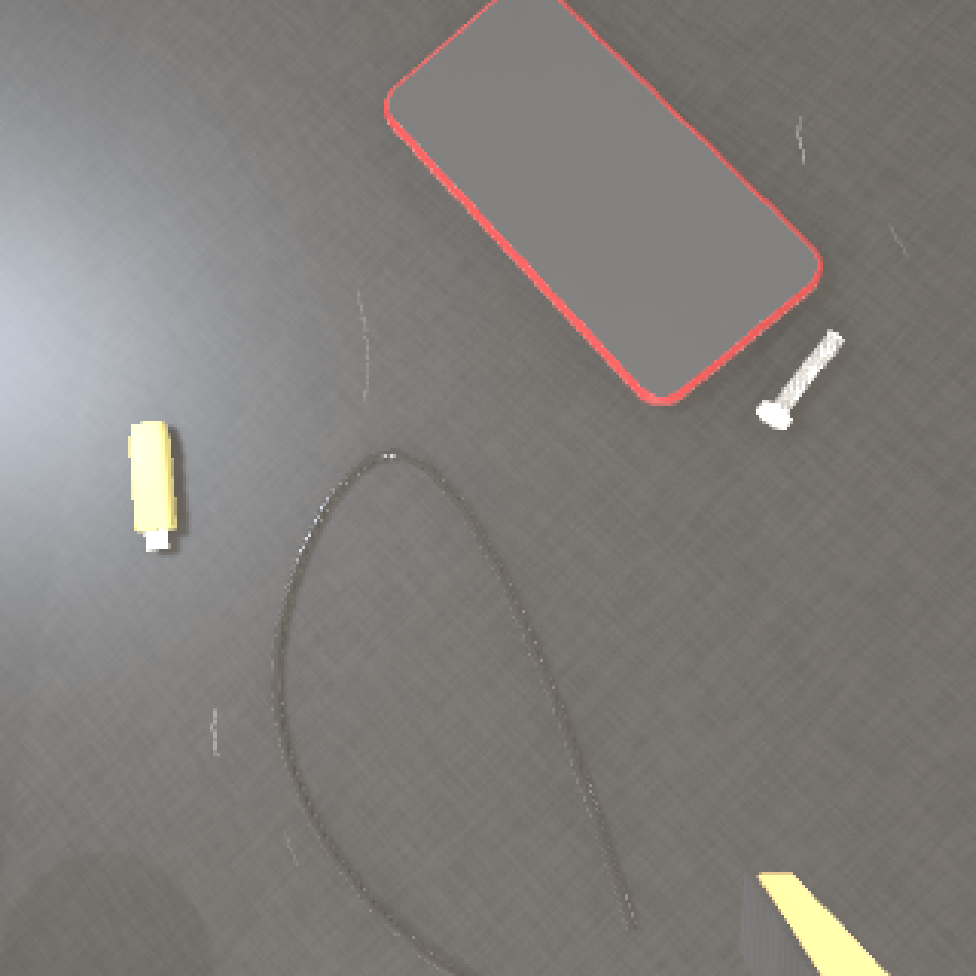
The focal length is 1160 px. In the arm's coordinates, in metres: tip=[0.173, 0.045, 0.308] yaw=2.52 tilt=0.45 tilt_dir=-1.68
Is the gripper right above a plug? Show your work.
Plug: at (154, 483)
Going straight down, the gripper lands at: (499, 758)
Offset right in the picture ≈ -0.119 m
Offset up in the picture ≈ 0.097 m
Picture right, in the arm's axes = (cos(yaw), sin(yaw)) = (cos(2.52), sin(2.52)) = (-0.813, 0.582)
Picture up, in the arm's axes = (-sin(yaw), cos(yaw)) = (-0.582, -0.813)
Move = offset right × picture right + offset up × picture up = -0.119 × (-0.813, 0.582) + 0.097 × (-0.582, -0.813) = (0.040, -0.148) m
New position = tip + move = (0.173, 0.045) + (0.040, -0.148) = (0.213, -0.103) m
Distance to move = √(0.040² + (-0.148)²) = 0.153 m
Lined up (within 0.02 m)? 0.153 ≥ 0.02, so no
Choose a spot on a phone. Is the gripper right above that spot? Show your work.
Phone: at (602, 193)
Going straight down, the gripper lands at: (499, 758)
Offset right in the picture ≈ 0.044 m
Offset up in the picture ≈ 0.188 m
Picture right, in the arm's axes = (cos(yaw), sin(yaw)) = (cos(2.52), sin(2.52)) = (-0.813, 0.582)
Picture up, in the arm's axes = (-sin(yaw), cos(yaw)) = (-0.582, -0.813)
Move = offset right × picture right + offset up × picture up = 0.044 × (-0.813, 0.582) + 0.188 × (-0.582, -0.813) = (-0.145, -0.127) m
New position = tip + move = (0.173, 0.045) + (-0.145, -0.127) = (0.028, -0.082) m
Distance to move = √((-0.145)² + (-0.127)²) = 0.193 m
Lined up (within 0.02 m)? 0.193 ≥ 0.02, so no
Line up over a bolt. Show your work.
Bolt: at (800, 382)
Going straight down, the gripper lands at: (499, 758)
Offset right in the picture ≈ 0.102 m
Offset up in the picture ≈ 0.117 m
Picture right, in the arm's axes = (cos(yaw), sin(yaw)) = (cos(2.52), sin(2.52)) = (-0.813, 0.582)
Picture up, in the arm's axes = (-sin(yaw), cos(yaw)) = (-0.582, -0.813)
Move = offset right × picture right + offset up × picture up = 0.102 × (-0.813, 0.582) + 0.117 × (-0.582, -0.813) = (-0.151, -0.036) m
New position = tip + move = (0.173, 0.045) + (-0.151, -0.036) = (0.022, 0.009) m
Distance to move = √((-0.151)² + (-0.036)²) = 0.155 m
Lined up before moving (within 0.02 m)? 0.155 ≥ 0.02, so no
